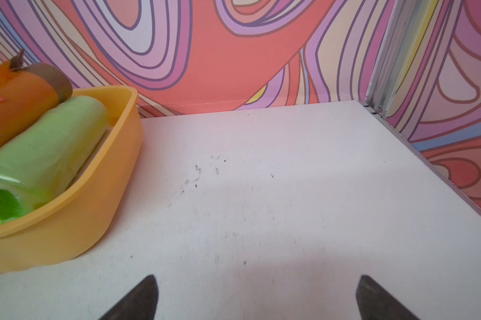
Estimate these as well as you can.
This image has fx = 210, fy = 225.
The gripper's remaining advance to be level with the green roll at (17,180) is 0.067 meters.
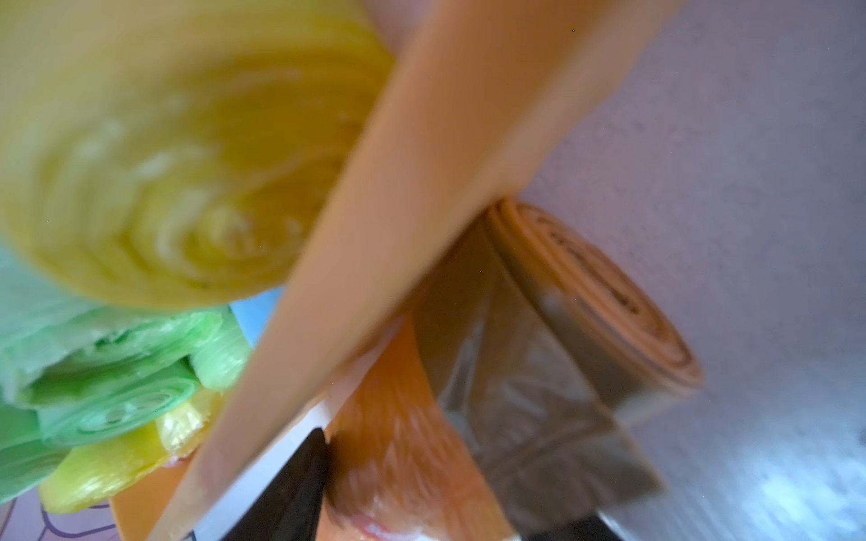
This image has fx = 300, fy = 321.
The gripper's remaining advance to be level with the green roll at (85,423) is 0.012 meters.
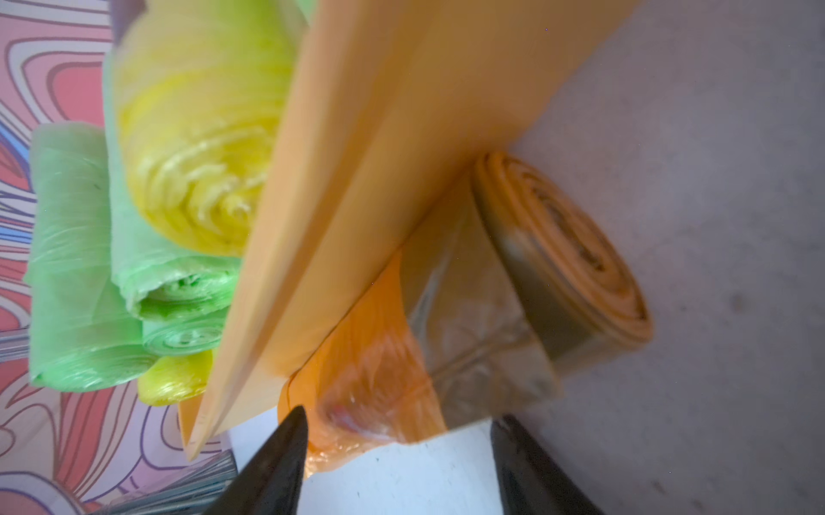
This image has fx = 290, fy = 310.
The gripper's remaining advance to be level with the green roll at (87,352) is 0.044 meters.
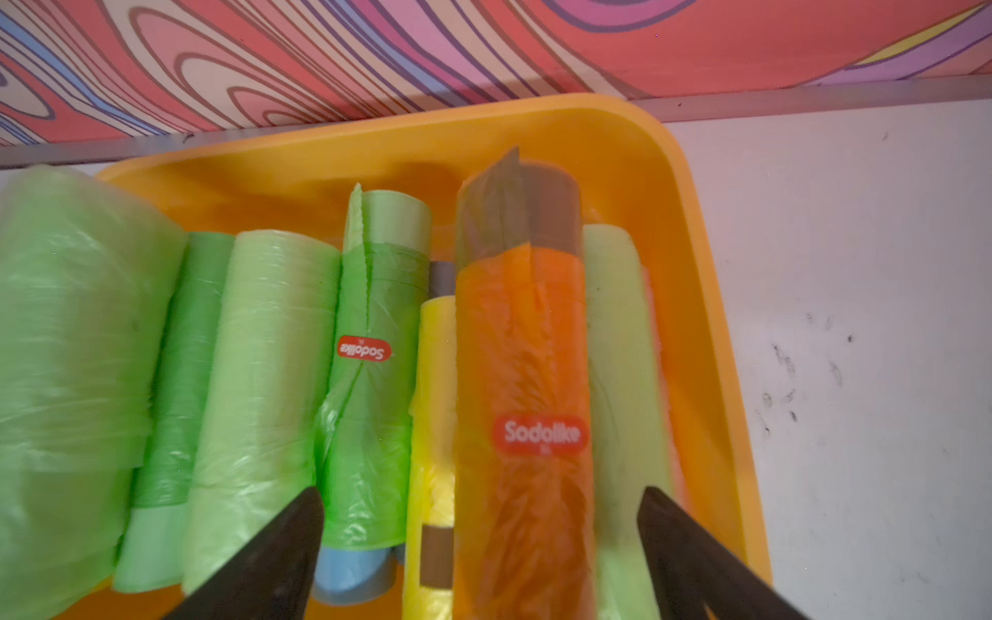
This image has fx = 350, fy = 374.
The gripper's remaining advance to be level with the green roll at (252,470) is 0.033 meters.
